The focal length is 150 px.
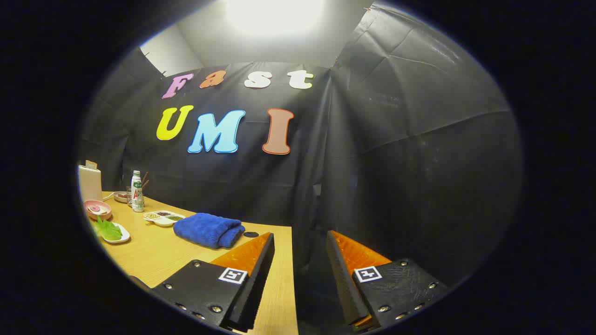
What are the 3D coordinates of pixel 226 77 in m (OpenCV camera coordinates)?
(-0.480, -0.686, 0.677)

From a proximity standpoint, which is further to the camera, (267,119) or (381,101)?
(267,119)

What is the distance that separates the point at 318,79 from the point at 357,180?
1.828 feet

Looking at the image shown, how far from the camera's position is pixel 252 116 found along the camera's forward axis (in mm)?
682

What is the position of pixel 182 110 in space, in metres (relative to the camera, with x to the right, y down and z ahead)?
(-0.749, -0.450, 0.641)

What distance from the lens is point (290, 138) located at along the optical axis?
708mm

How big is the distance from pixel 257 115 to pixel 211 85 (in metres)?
0.458

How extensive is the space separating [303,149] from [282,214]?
363mm

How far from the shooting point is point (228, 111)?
0.675m

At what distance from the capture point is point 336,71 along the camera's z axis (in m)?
0.544

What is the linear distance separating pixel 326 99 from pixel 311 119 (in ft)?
0.444

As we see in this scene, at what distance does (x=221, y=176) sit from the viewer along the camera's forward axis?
0.661m

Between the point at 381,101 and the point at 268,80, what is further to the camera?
the point at 268,80

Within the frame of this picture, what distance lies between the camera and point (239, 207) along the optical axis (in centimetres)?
66.5

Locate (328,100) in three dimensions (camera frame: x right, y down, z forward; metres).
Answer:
(0.119, -0.393, 0.631)

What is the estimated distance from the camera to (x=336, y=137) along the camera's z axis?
2.095ft

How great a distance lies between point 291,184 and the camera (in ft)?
2.317

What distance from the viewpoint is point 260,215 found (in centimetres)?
67.6

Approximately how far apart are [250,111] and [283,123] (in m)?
0.192

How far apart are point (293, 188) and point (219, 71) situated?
1002mm
